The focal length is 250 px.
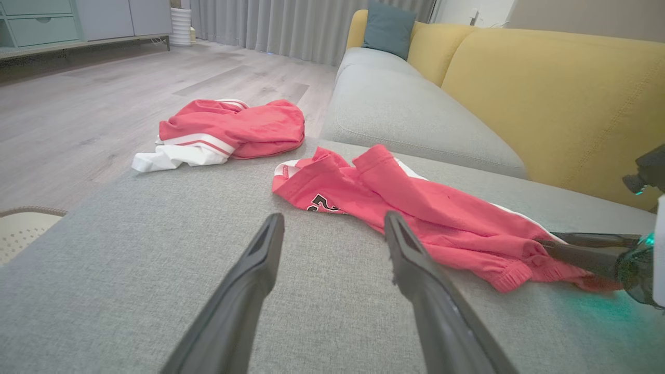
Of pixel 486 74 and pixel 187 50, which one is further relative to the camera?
pixel 187 50

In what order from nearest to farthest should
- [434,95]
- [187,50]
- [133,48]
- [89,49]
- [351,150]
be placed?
[351,150] → [434,95] → [89,49] → [133,48] → [187,50]

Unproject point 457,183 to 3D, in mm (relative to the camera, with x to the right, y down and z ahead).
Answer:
(192, -22, 389)

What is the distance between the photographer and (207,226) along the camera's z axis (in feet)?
0.795

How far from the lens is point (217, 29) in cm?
328.3

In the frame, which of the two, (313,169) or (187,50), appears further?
(187,50)

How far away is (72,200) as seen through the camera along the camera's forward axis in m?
0.714

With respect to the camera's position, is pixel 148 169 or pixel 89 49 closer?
pixel 148 169

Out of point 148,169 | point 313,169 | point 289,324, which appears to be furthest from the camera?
point 148,169

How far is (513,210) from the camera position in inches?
13.57

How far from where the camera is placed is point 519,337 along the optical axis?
20.1cm

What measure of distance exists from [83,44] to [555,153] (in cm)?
262.8

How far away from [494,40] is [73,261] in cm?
143.6

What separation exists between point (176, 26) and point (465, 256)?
3477mm

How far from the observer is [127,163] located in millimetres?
904

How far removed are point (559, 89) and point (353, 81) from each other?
26.90 inches

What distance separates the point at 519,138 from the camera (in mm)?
769

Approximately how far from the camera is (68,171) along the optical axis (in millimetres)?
815

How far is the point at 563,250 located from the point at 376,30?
8.904ft

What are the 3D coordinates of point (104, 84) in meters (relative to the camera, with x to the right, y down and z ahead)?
(-1.386, -0.690, 1.475)

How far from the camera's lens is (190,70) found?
2012 millimetres

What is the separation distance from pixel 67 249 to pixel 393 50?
278.1cm

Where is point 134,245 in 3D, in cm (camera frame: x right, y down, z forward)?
(-17.2, 4.1, 21.5)
